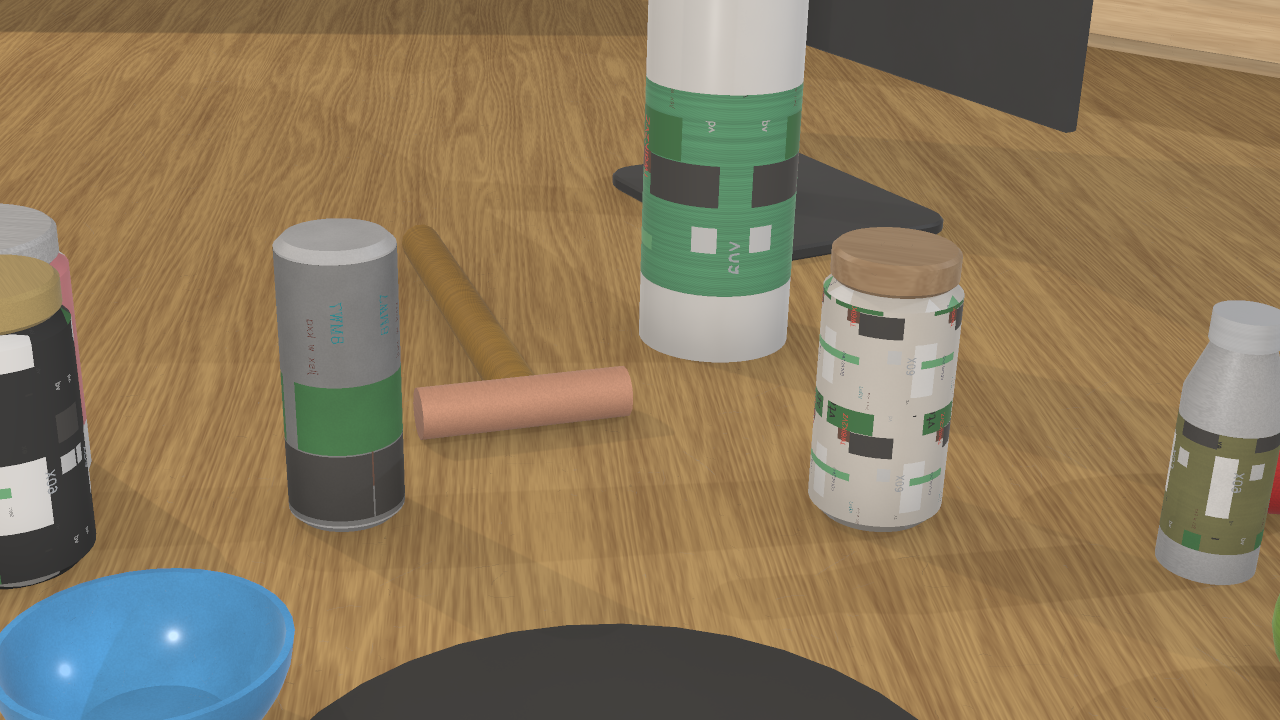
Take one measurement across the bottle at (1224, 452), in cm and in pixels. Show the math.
Physical size ≈ 12.5 cm
Edge pixels: (1202, 582), (1251, 301)
Size in the image = √((1251 - 1202)² + (582 - 301)²) = 285 px
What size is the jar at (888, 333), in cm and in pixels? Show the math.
Physical size ≈ 13.8 cm
Edge pixels: (867, 530), (900, 228)
Size in the image = √((900 - 867)² + (530 - 228)²) = 304 px
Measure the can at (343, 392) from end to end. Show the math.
Physical size ≈ 14.0 cm
Edge pixels: (332, 218), (352, 530)
Size in the image = √((352 - 332)² + (530 - 218)²) = 313 px
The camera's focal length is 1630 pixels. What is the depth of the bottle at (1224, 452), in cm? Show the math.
Depth = focal length · physical size / size in the image = 1630 · 12.5 / 285 = 71.5 cm
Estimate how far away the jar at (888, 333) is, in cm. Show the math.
Depth = focal length · physical size / size in the image = 1630 · 13.8 / 304 = 74.0 cm
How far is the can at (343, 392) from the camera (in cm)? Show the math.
Depth = focal length · physical size / size in the image = 1630 · 14.0 / 313 = 72.9 cm
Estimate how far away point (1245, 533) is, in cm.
70.7
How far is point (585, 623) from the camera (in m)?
0.67
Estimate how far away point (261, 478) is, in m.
0.79
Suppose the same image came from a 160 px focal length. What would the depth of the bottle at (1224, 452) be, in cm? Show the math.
Depth = focal length · physical size / size in the image = 160 · 12.5 / 285 = 7.0 cm
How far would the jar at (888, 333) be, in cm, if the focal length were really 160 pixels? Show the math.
Depth = focal length · physical size / size in the image = 160 · 13.8 / 304 = 7.3 cm
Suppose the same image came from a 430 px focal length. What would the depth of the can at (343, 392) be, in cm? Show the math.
Depth = focal length · physical size / size in the image = 430 · 14.0 / 313 = 19.2 cm
